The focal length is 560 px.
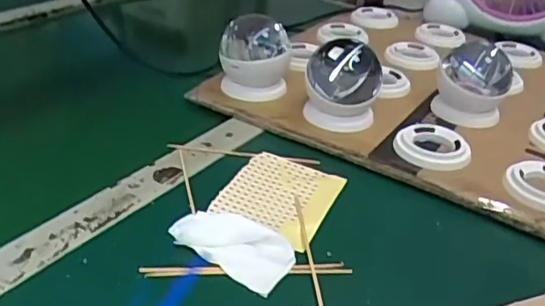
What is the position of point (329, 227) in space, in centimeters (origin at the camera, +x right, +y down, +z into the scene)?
(4.6, 6.1, 45.5)

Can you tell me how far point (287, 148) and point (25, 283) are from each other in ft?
0.959

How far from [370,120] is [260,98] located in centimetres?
12.6

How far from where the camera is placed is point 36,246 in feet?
1.365

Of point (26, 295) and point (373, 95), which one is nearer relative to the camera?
point (26, 295)

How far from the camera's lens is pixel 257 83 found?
63.2 cm

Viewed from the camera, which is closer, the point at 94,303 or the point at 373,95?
the point at 94,303

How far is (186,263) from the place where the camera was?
0.406 m

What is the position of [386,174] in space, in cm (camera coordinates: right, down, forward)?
(10.9, 2.1, 53.4)

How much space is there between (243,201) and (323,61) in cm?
18.0

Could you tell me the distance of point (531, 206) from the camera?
48.1cm

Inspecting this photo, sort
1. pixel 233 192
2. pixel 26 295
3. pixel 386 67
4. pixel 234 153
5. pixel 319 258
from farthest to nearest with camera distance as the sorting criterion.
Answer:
1. pixel 386 67
2. pixel 234 153
3. pixel 233 192
4. pixel 319 258
5. pixel 26 295

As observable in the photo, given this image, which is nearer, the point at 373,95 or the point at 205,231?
the point at 205,231

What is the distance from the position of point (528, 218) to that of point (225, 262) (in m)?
0.258

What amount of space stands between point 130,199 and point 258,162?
0.127m

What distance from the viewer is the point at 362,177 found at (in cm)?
53.0

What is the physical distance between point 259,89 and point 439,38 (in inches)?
17.25

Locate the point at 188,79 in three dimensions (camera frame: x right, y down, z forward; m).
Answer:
(-0.121, -0.107, 0.812)

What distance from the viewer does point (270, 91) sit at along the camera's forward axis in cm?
64.3

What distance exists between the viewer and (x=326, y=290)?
400 mm

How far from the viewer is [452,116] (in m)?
0.627

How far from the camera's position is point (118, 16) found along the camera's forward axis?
222.4 cm

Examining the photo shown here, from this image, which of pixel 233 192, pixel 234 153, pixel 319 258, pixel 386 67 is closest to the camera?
pixel 319 258
